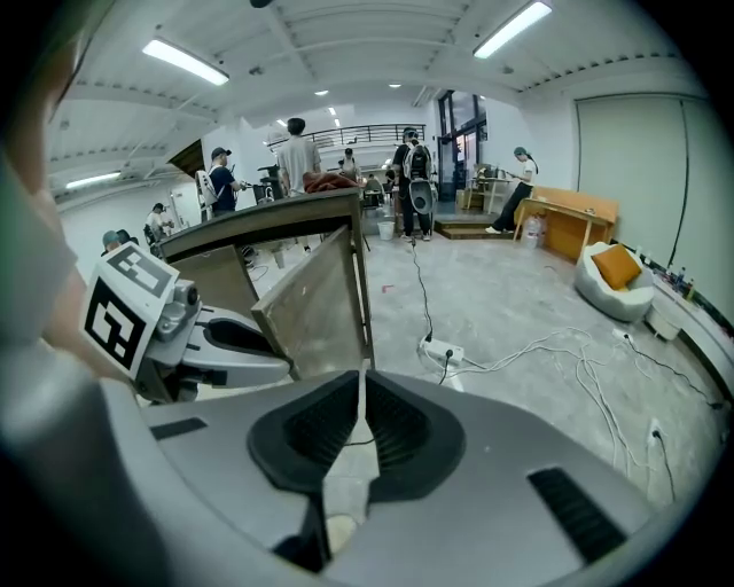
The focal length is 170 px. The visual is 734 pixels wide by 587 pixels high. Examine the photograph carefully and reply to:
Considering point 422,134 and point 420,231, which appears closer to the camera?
point 420,231

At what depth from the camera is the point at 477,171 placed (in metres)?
3.15

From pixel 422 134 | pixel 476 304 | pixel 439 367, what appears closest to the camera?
pixel 439 367

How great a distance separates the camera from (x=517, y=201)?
6.798ft

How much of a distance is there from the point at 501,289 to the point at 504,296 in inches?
4.32

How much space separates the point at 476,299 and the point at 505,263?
98.3 centimetres

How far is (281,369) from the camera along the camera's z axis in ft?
0.49

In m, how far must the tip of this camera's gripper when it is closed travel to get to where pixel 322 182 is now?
0.48

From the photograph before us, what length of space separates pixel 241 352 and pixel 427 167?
2.52 m

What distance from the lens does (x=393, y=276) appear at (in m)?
1.61

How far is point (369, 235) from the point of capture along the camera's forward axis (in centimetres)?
300.0

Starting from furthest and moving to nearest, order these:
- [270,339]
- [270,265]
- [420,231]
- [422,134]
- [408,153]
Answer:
[422,134], [420,231], [270,265], [408,153], [270,339]

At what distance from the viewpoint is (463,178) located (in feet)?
16.22

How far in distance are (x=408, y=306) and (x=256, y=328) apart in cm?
111.2

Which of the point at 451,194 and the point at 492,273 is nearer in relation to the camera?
the point at 492,273

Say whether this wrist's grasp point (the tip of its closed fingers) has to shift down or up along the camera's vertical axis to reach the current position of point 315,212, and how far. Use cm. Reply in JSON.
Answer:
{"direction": "up", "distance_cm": 24.6}

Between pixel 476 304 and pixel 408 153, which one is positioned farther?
pixel 408 153

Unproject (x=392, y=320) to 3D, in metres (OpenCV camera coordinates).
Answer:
(0.181, 0.205, 1.097)

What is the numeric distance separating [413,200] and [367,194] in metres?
2.67

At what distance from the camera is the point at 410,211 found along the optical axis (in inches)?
90.40

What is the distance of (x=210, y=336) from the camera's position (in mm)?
128

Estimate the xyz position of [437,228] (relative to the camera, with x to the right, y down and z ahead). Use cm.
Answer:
(130.8, -107.6, 288.8)

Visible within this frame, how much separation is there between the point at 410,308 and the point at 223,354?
114.6 centimetres

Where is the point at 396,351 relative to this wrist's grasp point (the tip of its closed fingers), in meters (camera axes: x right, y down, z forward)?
(0.175, 0.280, 0.775)

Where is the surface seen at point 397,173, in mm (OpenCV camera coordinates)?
(439, -1540, 2056)

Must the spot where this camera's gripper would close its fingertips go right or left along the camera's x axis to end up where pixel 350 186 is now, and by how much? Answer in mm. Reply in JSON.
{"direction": "left", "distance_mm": 33}

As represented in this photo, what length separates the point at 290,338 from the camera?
0.17 metres
